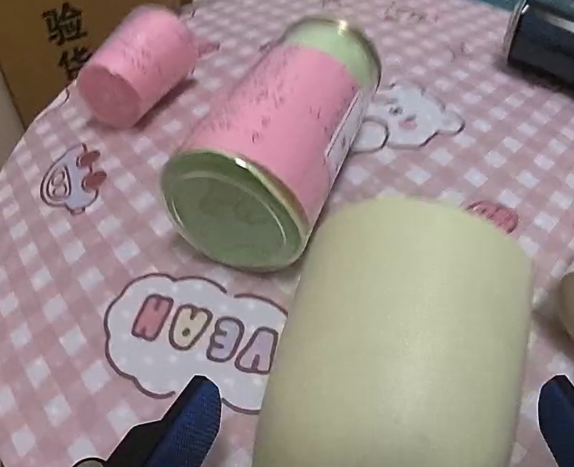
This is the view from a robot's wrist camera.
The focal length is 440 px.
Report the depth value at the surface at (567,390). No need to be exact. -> around 9 cm
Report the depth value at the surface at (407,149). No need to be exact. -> around 25 cm
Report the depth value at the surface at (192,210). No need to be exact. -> around 19 cm
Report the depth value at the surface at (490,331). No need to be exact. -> around 10 cm
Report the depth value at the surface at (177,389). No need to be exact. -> around 17 cm
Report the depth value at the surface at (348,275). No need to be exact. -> around 12 cm
